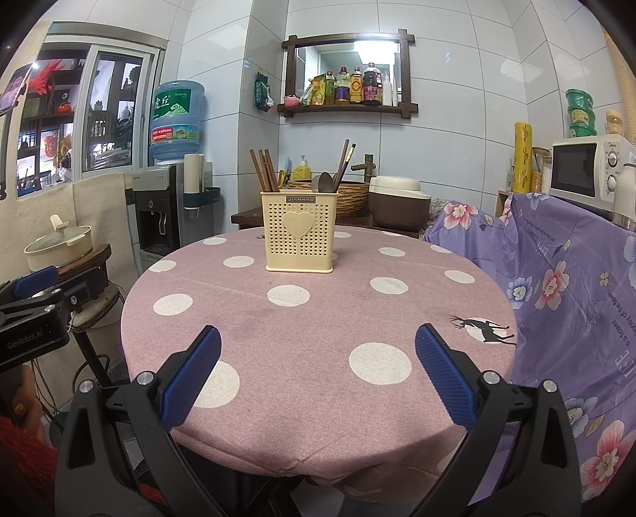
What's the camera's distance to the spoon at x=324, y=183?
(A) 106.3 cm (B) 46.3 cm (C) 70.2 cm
B
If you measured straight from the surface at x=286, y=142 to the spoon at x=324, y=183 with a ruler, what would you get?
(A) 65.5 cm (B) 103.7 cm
B
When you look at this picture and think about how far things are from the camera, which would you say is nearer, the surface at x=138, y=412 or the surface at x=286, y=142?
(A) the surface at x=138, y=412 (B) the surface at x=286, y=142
A
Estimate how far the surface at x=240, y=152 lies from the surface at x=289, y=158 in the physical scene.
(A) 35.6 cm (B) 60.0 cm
A
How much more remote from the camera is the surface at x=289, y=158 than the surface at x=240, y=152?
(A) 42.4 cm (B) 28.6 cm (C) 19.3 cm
B
